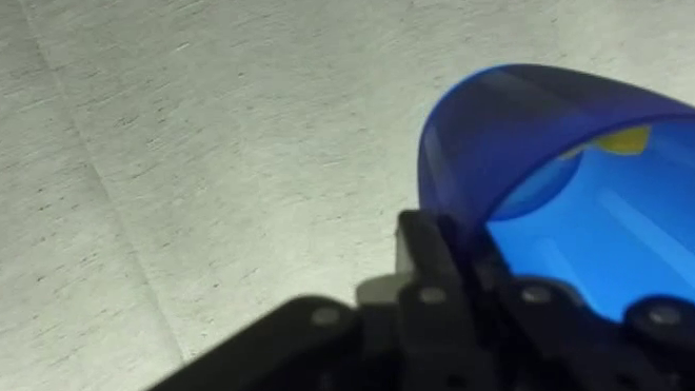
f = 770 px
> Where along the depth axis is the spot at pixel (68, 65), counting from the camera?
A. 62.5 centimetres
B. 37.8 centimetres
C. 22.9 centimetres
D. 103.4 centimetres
D
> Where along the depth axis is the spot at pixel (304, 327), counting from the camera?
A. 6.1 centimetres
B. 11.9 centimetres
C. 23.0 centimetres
B
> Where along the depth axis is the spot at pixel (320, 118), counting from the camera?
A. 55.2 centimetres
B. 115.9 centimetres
B
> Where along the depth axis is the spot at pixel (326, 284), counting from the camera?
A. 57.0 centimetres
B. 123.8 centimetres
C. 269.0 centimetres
B
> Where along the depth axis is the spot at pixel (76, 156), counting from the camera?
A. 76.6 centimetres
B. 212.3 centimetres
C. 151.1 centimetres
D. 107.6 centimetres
D
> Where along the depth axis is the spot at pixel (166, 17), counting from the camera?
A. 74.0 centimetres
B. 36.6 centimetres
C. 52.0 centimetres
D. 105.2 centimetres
D
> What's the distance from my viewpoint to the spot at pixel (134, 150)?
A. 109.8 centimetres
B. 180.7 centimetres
A
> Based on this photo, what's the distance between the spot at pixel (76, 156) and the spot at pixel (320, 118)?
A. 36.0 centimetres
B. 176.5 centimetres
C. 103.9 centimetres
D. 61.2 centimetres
A
